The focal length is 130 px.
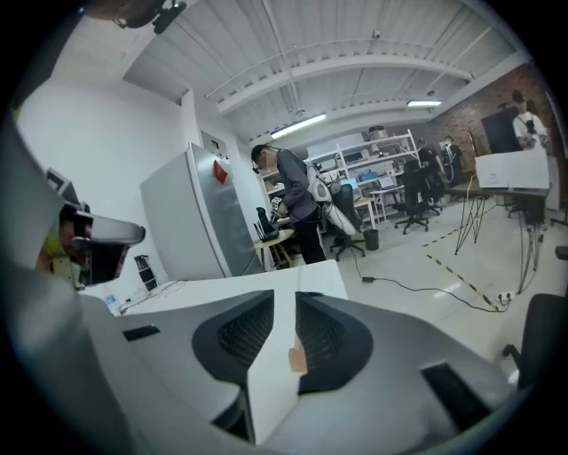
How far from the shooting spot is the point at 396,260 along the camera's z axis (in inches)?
54.30

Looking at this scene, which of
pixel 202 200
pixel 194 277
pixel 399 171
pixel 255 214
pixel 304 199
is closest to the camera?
pixel 202 200

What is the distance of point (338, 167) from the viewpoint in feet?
9.277

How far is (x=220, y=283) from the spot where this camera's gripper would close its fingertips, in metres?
0.603

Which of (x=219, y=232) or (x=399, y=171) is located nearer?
(x=219, y=232)

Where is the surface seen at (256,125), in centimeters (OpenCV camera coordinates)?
(-64.7, -233.0, 267.1)

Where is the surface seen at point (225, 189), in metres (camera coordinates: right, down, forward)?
(-0.426, -0.262, 0.909)

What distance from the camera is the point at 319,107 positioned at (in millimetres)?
2471

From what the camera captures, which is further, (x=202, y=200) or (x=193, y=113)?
(x=193, y=113)

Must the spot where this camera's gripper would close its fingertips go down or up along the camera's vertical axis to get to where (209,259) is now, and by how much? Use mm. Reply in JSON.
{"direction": "down", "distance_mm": 133}

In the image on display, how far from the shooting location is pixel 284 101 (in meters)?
2.063

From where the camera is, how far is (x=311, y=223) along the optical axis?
113.7cm

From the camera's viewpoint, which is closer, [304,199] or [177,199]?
[177,199]

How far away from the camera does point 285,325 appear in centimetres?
29.0

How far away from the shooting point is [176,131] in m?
1.140

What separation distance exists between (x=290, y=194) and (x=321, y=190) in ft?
0.943

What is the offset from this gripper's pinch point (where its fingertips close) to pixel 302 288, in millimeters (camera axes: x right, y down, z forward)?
(63, 148, 301)

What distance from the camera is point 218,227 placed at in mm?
709

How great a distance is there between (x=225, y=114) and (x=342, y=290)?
8.945ft

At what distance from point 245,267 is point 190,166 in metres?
0.710

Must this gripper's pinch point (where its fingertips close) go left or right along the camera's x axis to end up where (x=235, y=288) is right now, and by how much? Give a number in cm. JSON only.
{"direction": "left", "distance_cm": 19.6}

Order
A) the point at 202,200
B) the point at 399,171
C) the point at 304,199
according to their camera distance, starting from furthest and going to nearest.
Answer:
the point at 399,171
the point at 304,199
the point at 202,200

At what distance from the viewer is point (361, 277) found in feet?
4.528

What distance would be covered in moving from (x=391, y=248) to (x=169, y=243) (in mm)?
2525

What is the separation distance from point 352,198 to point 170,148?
2.310 m

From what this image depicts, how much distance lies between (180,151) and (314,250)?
183.1cm

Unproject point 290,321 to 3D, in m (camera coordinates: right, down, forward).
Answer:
(0.015, 0.242, 0.300)
